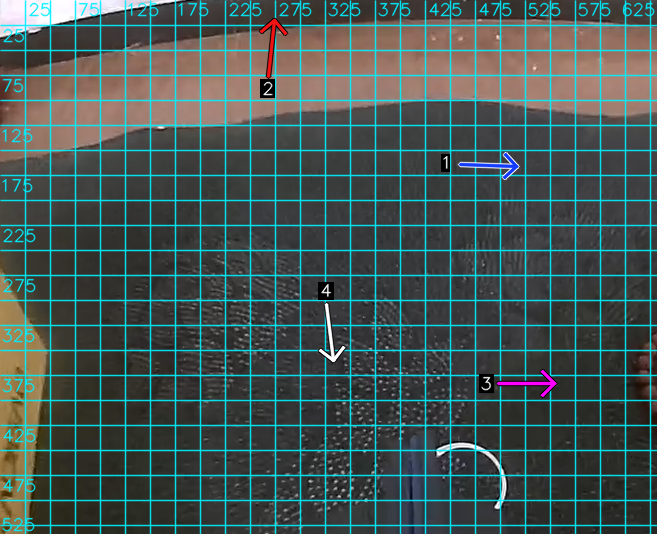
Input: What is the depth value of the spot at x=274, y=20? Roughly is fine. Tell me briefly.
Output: About 1.44 meters from the camera.
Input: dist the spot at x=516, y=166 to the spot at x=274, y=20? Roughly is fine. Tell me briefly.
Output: That's roughly 1.26 meters.
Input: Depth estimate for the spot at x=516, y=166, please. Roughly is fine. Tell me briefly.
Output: Roughly 0.34 meters.
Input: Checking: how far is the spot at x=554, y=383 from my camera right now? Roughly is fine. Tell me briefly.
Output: The depth is 0.24 meters.
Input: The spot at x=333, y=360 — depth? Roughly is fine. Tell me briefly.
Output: Around 0.25 meters.
